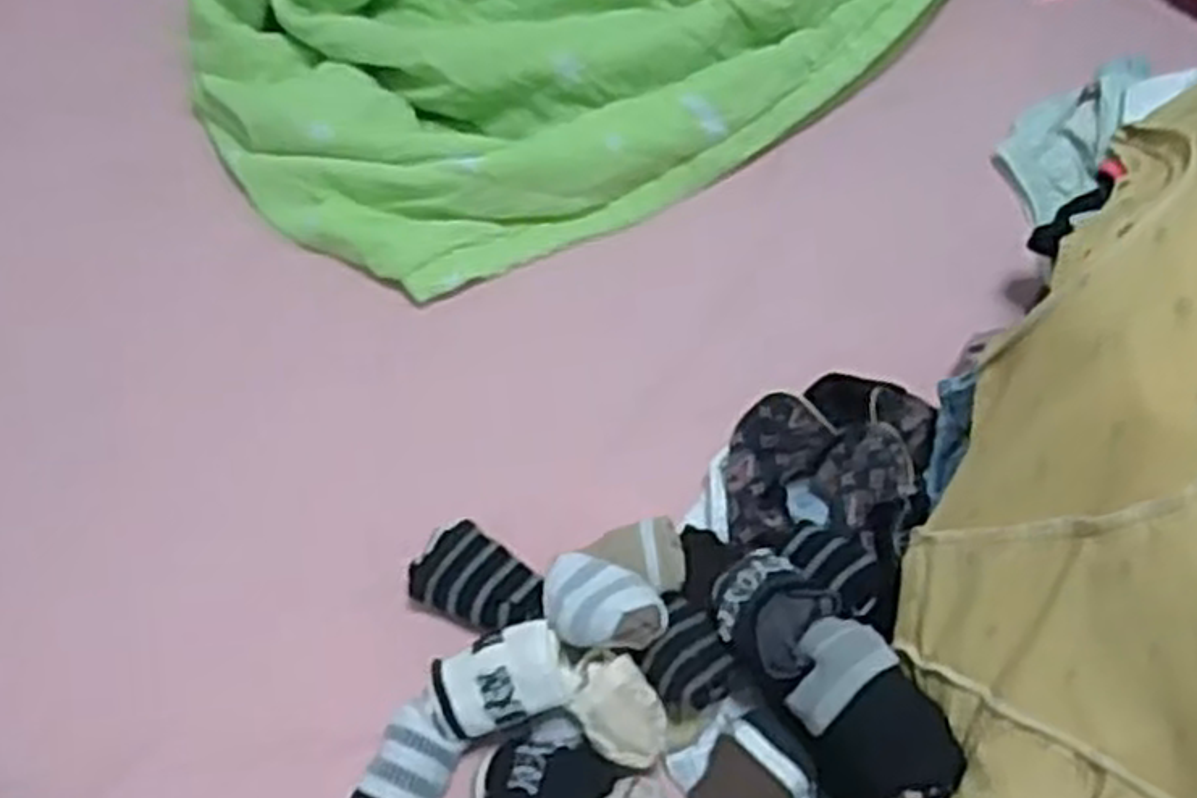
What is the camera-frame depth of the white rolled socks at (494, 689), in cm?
74.6
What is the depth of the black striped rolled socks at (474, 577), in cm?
80.8
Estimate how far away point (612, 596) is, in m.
0.706
